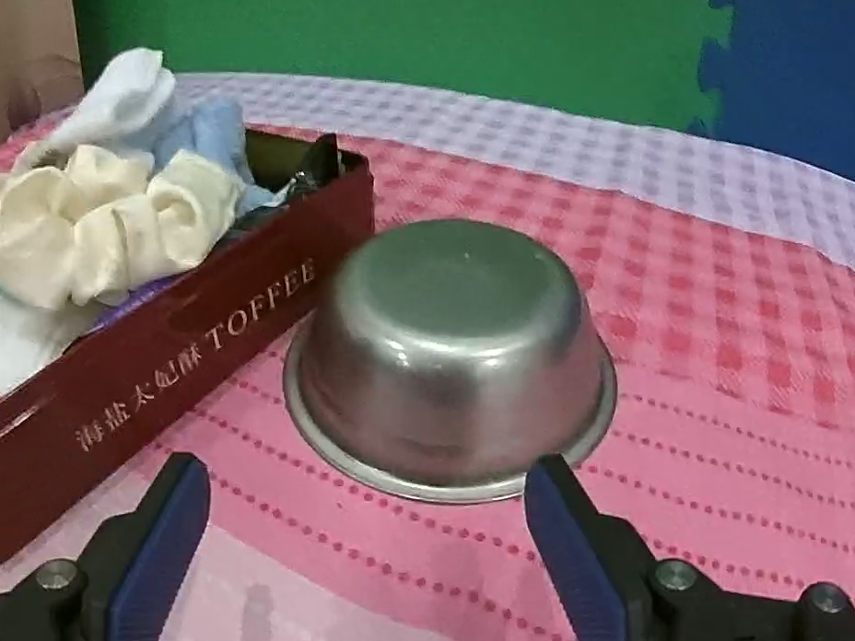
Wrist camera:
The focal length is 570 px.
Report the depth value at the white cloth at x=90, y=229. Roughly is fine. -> roughly 173 millimetres
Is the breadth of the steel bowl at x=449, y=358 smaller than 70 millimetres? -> nope
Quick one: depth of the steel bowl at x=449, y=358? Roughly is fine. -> roughly 168 millimetres
